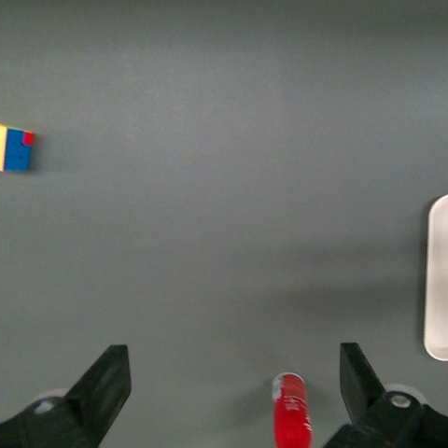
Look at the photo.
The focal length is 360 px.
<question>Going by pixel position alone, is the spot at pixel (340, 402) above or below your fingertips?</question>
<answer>below</answer>
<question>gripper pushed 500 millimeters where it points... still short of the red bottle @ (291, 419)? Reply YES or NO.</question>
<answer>NO</answer>
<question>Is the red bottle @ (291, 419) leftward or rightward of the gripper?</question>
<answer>right</answer>
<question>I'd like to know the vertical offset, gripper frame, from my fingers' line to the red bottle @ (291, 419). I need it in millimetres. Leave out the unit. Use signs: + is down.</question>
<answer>+238</answer>
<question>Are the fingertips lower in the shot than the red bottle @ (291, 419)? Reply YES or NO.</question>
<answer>NO</answer>
